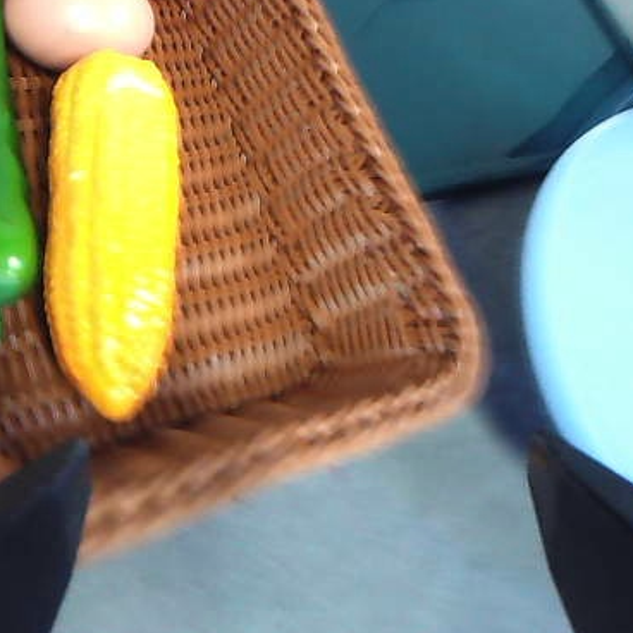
From the camera's view, which side of the yellow corn at (114, 250), left or right, is nearer to the gripper? Right
Suppose the planner mirrors the frame horizontally. Which side, right or left, holds the yellow corn at (114, 250)? Right
Would moving the gripper right in the camera's view bring it closer to the tan egg at (79, 12)? No
